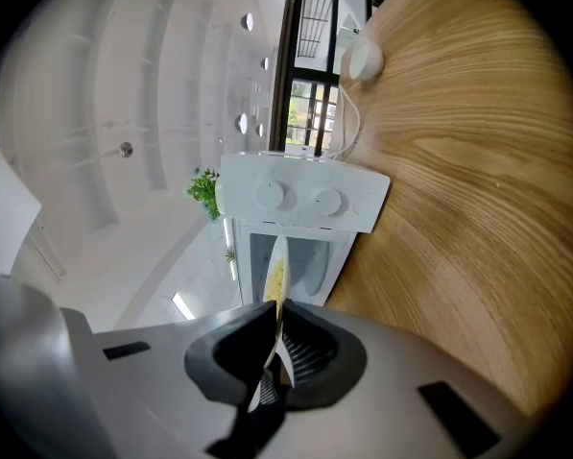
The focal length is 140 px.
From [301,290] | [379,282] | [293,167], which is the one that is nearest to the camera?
[293,167]

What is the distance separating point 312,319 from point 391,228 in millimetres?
201

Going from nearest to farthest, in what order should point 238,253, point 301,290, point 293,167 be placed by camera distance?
point 293,167
point 238,253
point 301,290

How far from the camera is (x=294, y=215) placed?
0.692ft

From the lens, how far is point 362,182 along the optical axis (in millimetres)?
181

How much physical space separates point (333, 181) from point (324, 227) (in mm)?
71

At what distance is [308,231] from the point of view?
0.259m

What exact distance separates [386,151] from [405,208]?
133 mm

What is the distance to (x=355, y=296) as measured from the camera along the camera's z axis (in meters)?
0.277

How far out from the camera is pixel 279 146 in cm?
48.1

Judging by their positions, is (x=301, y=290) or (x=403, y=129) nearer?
(x=403, y=129)

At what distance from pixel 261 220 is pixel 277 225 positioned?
0.146 feet

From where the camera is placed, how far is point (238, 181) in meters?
0.181

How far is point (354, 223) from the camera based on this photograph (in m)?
0.217

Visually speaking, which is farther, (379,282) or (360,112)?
(360,112)

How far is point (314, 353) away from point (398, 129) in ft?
1.085

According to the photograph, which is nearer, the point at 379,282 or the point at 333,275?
the point at 379,282

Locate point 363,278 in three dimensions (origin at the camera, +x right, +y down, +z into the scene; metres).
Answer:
(0.151, 0.097, 0.260)

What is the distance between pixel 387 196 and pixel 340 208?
3.65 inches

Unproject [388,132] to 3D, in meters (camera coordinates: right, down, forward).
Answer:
(0.199, -0.187, 0.221)

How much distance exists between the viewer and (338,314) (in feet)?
0.264

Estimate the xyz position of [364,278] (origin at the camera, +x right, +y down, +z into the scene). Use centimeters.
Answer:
(15.2, 9.6, 25.8)

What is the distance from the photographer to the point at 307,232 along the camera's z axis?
0.854 ft
